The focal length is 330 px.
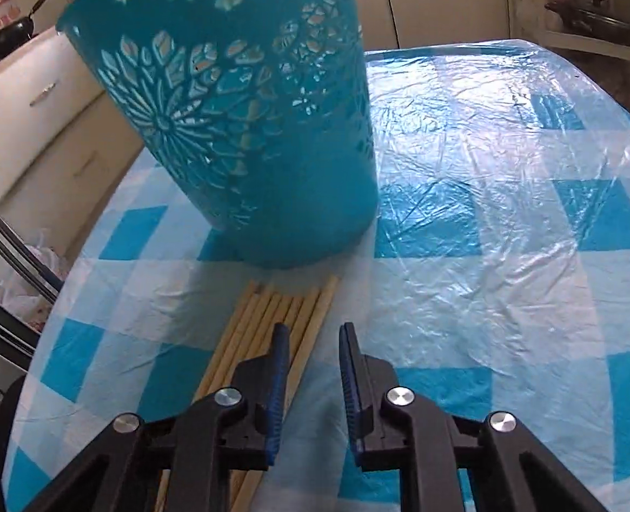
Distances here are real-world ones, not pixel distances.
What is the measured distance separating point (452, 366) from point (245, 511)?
0.337 ft

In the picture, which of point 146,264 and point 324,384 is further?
point 146,264

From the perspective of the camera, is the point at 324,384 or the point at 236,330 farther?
the point at 236,330

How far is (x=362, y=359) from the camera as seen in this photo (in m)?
0.099

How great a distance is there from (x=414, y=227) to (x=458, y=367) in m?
0.079

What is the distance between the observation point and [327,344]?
0.144 meters

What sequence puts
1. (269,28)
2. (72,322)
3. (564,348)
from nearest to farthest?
1. (269,28)
2. (564,348)
3. (72,322)

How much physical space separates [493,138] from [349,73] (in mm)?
139

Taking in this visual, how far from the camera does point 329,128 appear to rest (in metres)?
0.121

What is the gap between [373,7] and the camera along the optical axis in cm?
77.9

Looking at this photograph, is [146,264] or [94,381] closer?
[94,381]

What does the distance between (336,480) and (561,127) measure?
266 mm

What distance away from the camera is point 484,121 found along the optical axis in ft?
0.689

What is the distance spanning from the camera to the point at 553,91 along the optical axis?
21.2 centimetres

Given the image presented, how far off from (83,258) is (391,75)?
0.334 metres

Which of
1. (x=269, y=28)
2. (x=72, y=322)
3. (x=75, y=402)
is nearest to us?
(x=269, y=28)

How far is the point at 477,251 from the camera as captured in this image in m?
0.150

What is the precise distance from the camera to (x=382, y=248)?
16.9 centimetres

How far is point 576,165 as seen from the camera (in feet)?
0.530

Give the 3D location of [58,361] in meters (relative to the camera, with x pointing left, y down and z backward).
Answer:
(0.184, 0.076, -0.177)

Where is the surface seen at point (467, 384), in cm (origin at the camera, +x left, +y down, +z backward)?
(-6.0, 5.1, -11.4)

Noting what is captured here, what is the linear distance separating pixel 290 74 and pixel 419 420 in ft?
0.353

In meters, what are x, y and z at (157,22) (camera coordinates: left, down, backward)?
(0.045, -0.067, -0.070)
